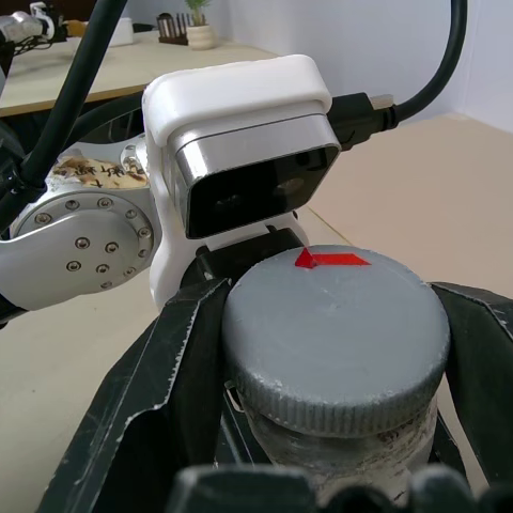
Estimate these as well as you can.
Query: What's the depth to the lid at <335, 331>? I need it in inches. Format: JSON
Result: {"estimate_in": 3.3}
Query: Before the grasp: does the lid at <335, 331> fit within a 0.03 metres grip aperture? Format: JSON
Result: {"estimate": false}
